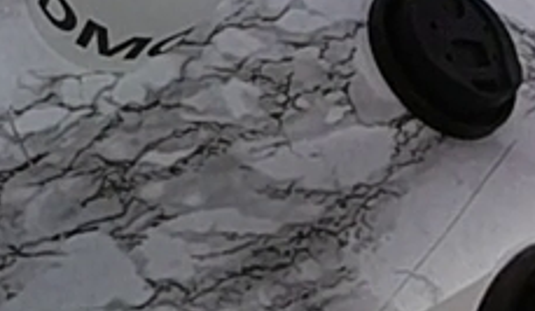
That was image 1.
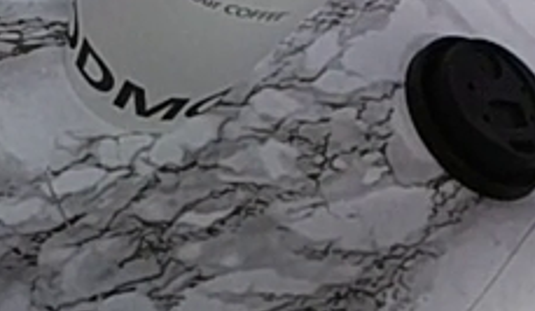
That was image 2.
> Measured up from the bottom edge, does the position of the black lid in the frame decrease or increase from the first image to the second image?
Decrease.
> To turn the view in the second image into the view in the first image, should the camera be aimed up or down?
Down.
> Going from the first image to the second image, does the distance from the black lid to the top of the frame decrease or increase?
Increase.
